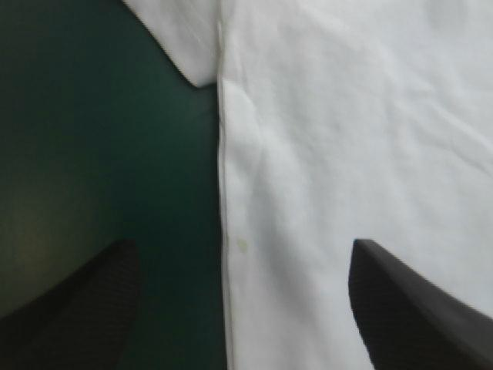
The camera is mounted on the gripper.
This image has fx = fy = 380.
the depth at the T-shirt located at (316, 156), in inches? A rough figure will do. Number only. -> 7
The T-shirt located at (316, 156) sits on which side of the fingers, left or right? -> right
